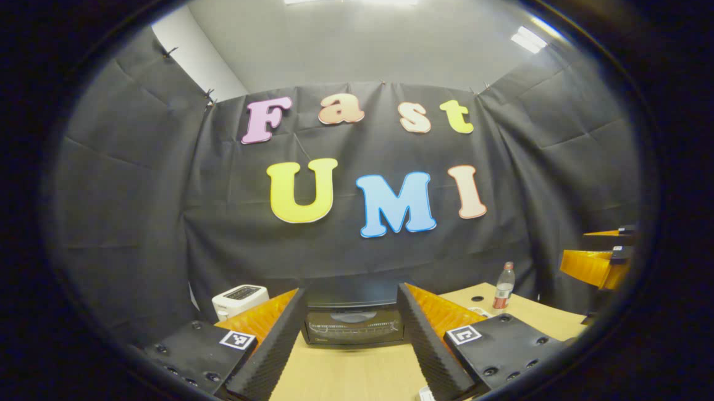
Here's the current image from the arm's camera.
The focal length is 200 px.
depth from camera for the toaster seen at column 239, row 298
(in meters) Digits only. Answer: 0.492
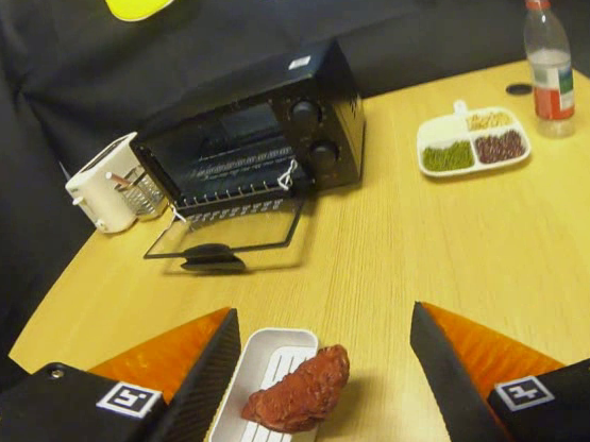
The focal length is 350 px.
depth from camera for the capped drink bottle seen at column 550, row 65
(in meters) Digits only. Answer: 0.278
